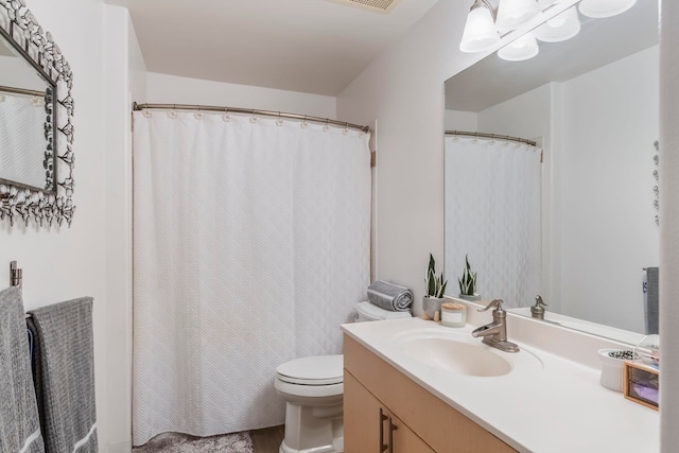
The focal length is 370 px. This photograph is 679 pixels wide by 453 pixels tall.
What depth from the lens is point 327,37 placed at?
2201mm

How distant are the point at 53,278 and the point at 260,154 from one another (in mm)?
1253

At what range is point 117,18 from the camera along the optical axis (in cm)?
191

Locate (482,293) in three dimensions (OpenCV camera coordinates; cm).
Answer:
(63, 30, 165)

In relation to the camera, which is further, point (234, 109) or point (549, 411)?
point (234, 109)

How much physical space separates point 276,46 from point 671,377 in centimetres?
242

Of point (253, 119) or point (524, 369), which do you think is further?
point (253, 119)

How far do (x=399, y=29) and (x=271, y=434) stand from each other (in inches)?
97.3

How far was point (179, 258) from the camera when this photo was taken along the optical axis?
2.11 metres

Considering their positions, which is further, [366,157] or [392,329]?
[366,157]

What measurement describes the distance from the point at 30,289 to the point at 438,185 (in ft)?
5.38

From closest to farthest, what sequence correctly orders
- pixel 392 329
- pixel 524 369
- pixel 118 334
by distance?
pixel 524 369 < pixel 392 329 < pixel 118 334

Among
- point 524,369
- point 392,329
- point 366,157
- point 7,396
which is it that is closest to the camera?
point 7,396

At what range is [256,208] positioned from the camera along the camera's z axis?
2.22 m

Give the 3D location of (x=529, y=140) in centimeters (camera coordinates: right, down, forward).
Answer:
(73, -33, 142)

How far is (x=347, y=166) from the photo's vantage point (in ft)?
8.11

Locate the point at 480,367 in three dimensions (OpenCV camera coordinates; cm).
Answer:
(51, 51, 136)

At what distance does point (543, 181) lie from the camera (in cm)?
136

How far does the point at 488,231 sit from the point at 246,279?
4.46 feet

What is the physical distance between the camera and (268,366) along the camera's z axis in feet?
7.43

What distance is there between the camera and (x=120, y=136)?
1921 mm

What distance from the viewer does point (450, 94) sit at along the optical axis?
176 centimetres

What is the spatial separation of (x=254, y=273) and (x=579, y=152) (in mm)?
1712
